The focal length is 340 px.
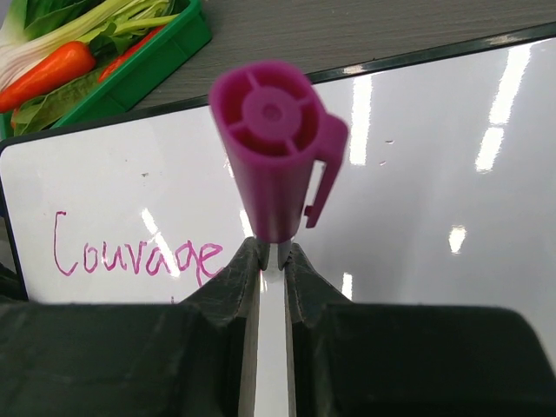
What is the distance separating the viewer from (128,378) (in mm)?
30

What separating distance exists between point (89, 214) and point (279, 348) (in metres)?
0.162

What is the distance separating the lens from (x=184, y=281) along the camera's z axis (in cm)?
21.9

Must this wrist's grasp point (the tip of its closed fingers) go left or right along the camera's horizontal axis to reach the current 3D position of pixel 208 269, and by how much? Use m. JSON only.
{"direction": "left", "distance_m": 0.041}

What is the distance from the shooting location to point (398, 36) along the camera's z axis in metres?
0.376

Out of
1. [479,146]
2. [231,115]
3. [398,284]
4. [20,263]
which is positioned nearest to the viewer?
[231,115]

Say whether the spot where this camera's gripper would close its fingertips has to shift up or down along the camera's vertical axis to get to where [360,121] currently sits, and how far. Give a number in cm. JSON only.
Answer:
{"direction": "up", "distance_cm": 5.9}

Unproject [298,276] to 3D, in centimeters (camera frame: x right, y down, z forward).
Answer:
(0.6, 2.0, 10.0)

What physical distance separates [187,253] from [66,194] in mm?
110

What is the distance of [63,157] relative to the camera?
240 mm

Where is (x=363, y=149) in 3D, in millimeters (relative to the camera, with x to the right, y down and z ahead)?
(40, -28, 162)

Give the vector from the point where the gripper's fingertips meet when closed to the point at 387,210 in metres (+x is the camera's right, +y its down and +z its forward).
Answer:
(0.055, -0.017, 0.013)

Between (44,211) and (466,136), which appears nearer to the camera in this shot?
(466,136)

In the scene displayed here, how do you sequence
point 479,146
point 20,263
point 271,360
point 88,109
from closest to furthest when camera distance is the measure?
point 479,146, point 271,360, point 20,263, point 88,109

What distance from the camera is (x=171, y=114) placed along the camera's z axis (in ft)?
0.654

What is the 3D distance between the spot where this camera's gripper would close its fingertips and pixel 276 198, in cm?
8.8

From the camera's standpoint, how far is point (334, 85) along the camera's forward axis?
0.162m

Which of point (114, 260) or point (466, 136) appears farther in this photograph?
point (114, 260)

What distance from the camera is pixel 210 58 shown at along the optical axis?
1.609ft

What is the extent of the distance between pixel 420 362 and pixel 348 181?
14.1 cm

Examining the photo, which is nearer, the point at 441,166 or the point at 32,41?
the point at 441,166

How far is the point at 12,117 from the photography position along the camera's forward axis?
51.7cm

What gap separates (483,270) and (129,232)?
0.682 ft

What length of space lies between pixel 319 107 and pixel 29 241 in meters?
0.304

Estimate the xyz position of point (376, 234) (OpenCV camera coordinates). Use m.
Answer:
(0.048, 0.013, 0.166)

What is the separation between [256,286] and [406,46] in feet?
1.195

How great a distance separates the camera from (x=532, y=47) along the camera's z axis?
13.0cm
